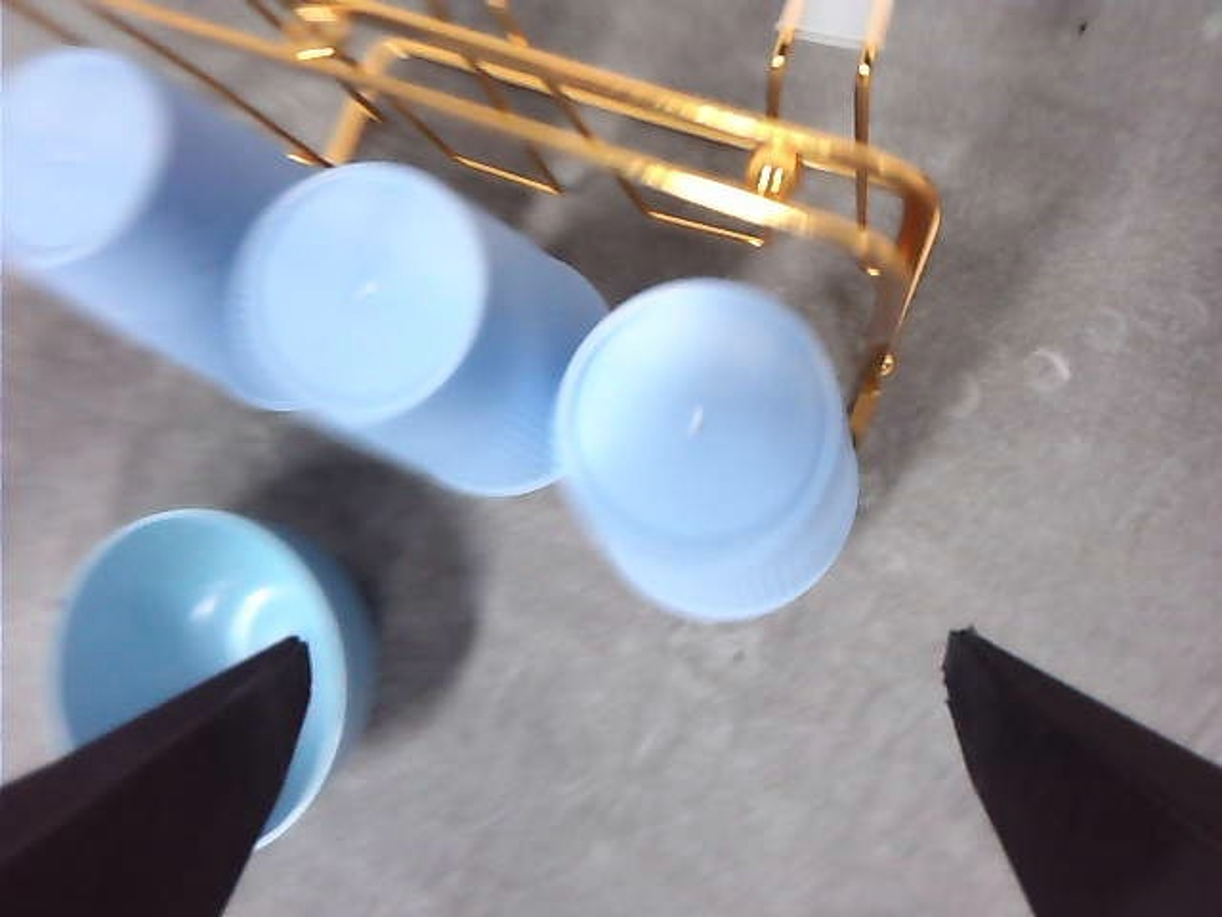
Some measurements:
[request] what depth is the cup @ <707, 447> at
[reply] It's roughly 6.5 inches from the lens.
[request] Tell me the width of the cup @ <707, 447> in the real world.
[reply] It's about 2.2 inches across.
